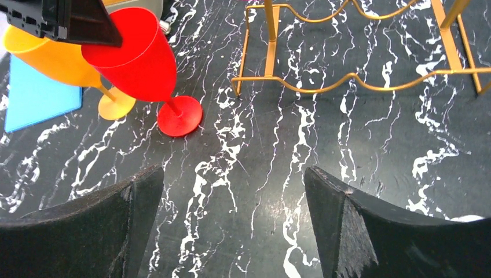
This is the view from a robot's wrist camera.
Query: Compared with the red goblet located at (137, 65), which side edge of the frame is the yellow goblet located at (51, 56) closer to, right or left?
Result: left
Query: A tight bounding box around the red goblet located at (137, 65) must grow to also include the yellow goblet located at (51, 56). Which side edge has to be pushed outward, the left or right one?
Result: left
